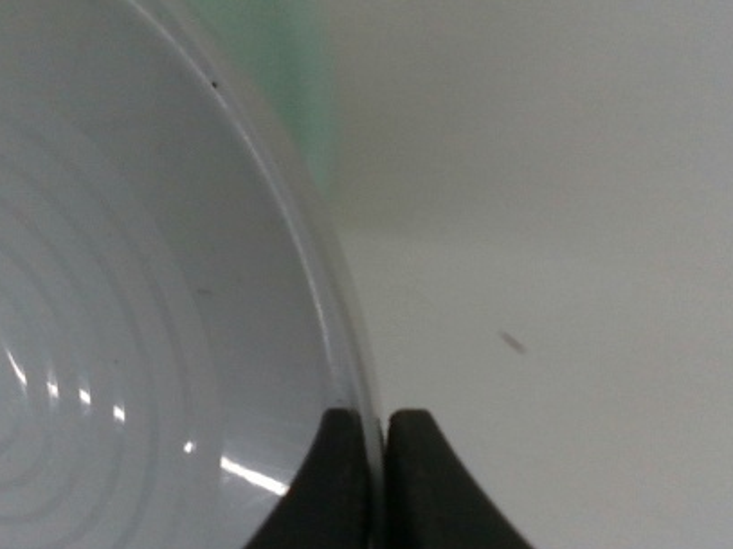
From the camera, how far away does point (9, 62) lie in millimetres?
121

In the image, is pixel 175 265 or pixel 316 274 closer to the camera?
pixel 175 265

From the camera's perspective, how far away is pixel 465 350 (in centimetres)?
24.4

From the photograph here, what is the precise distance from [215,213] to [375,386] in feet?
0.443

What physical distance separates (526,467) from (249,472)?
0.136m

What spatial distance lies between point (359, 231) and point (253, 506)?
0.422 ft

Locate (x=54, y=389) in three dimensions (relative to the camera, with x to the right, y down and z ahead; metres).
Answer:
(-0.052, 0.019, 0.135)

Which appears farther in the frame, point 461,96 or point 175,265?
point 461,96

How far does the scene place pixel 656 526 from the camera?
238 millimetres

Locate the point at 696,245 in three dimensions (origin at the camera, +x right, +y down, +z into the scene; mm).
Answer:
(89, -8, 228)

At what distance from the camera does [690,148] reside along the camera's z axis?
225mm

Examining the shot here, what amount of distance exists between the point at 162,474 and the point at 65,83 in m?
0.064

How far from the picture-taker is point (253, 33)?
9.64 inches

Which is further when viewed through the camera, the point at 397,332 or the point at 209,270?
the point at 397,332

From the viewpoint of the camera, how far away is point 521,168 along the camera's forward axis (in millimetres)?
235

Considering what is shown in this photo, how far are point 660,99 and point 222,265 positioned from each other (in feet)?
0.499

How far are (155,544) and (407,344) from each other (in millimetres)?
123

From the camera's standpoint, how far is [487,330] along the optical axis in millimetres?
242

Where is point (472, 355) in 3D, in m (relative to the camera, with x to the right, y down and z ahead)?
(0.031, 0.024, 0.244)

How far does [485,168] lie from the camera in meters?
0.237

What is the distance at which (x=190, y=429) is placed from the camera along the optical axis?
0.423 ft
